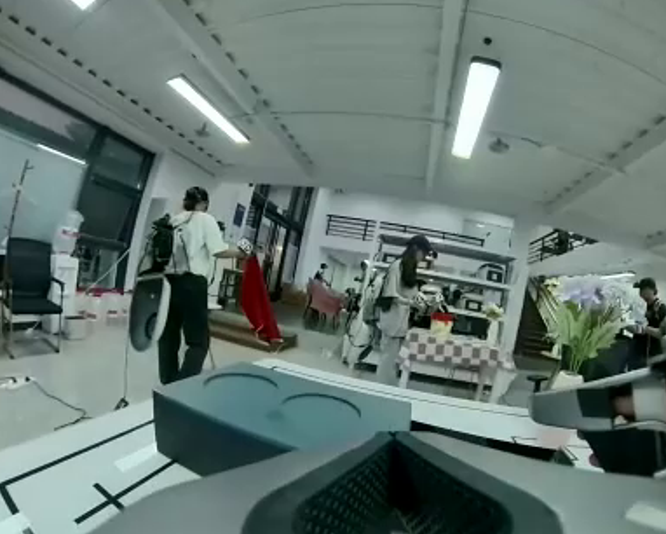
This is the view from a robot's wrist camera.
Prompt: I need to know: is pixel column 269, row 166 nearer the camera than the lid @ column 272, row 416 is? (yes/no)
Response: No

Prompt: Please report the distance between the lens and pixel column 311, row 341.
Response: About 4.47 metres

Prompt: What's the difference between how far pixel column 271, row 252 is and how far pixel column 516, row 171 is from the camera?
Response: About 2.37 metres

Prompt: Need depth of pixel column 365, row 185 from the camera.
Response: About 4.19 metres

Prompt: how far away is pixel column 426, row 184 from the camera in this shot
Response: About 3.59 metres

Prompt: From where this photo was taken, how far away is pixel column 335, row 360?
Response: About 3.55 metres

